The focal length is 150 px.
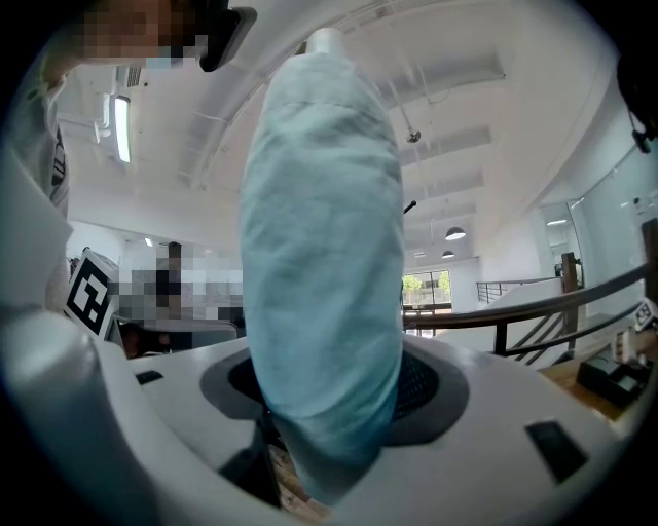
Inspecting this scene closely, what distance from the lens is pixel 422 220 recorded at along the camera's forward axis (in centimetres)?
478.2

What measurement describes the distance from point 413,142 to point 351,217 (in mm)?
2337

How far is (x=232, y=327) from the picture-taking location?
15.9cm

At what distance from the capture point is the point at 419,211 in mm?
4353

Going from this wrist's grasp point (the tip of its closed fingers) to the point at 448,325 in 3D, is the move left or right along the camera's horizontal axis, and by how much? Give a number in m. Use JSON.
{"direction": "right", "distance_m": 0.621}

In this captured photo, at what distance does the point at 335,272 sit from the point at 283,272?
2.0cm

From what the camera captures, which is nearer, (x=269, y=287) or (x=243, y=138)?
(x=269, y=287)

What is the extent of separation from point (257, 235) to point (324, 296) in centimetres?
3.9

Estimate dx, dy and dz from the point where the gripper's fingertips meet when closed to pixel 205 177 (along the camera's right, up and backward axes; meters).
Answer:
(-2.687, 1.808, -2.461)

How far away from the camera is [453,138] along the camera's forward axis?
202.0cm

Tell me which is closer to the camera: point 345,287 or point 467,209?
point 345,287

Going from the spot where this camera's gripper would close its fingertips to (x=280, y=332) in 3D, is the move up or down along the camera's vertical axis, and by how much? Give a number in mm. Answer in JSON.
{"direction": "up", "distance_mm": 23}

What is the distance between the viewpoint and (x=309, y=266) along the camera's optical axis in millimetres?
58

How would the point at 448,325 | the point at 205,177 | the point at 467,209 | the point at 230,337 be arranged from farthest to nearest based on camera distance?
1. the point at 467,209
2. the point at 205,177
3. the point at 448,325
4. the point at 230,337

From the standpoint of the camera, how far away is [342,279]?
0.057 meters

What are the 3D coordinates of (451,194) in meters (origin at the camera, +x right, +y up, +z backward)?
(3.321, 1.769, -3.464)

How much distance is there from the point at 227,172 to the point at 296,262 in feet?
12.660

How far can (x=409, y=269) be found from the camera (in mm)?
6134

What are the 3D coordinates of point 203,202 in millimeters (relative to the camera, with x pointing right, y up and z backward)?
(-3270, 1437, -3196)

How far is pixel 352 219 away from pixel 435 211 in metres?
5.489

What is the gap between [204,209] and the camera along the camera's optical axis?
10.975ft

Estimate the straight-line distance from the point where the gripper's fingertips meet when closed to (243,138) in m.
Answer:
3.175

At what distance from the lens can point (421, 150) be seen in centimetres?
249.4

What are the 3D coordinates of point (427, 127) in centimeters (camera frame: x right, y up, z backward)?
(168.9, 230.5, -198.2)

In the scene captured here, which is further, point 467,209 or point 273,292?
point 467,209

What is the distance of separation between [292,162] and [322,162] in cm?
1.3

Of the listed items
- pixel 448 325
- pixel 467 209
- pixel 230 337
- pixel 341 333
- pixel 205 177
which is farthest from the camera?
pixel 467 209
